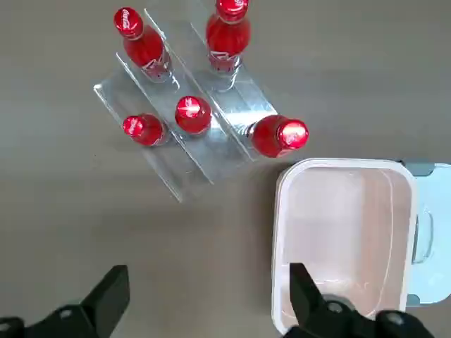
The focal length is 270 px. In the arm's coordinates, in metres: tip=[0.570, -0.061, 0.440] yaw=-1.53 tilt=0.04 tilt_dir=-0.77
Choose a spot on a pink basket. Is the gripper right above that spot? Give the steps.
Pink basket: pixel (279, 232)
Where the gripper would land: (217, 177)
Error right in the image ≈ 0.103 m
Error up in the image ≈ -0.076 m
Image right, in the arm's axes = (cos(yaw), sin(yaw)) = (cos(-1.53), sin(-1.53)) = (0.041, -0.999)
Image up, in the arm's axes = (-sin(yaw), cos(yaw)) = (0.999, 0.041)
Move = error right * image right + error up * image up = 0.103 * (0.041, -0.999) + (-0.076) * (0.999, 0.041) = (-0.072, -0.106) m
Goal = tip + move = (0.570, -0.061) + (-0.072, -0.106) = (0.498, -0.167) m
Length of the move = sqrt((-0.072)^2 + (-0.106)^2) = 0.128 m
Lined up (within 0.02 m)? 0.128 >= 0.02, so no
